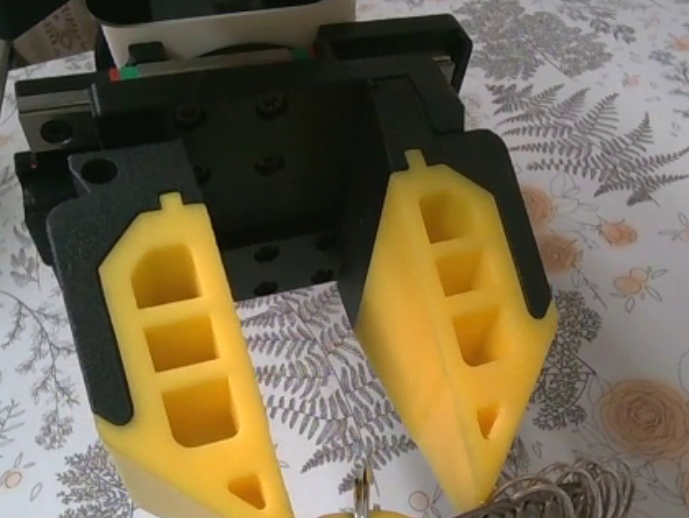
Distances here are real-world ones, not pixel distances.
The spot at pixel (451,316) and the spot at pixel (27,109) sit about 9.1 centimetres from each other.
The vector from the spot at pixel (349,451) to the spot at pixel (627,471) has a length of 11.4 centimetres.
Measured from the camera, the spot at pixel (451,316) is 11.7 centimetres away.
